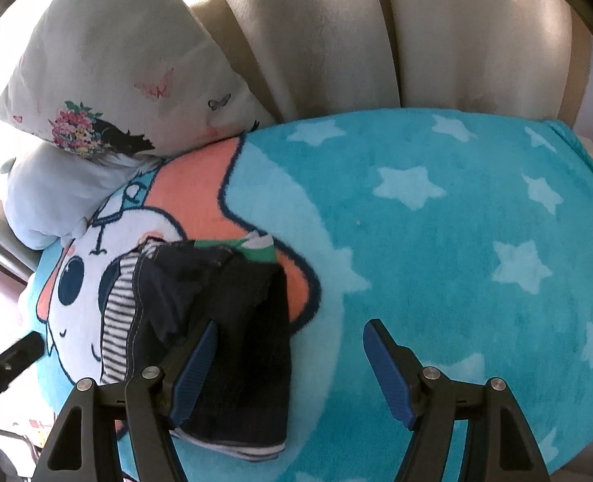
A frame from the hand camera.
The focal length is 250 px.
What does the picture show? Two gripper jaws are above a folded black cloth item on a blue star-patterned surface, with pillows and a beige curtain behind.
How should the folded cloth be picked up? Pinch a fold and lift gently.
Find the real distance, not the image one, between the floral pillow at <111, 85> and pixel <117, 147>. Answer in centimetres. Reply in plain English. approx 10.4 cm
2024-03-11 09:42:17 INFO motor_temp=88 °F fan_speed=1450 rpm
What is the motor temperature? 88 °F
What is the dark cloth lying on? The dark cloth is lying on a blue, star-patterned plush surface with a cartoon face.
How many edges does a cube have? 12 edges
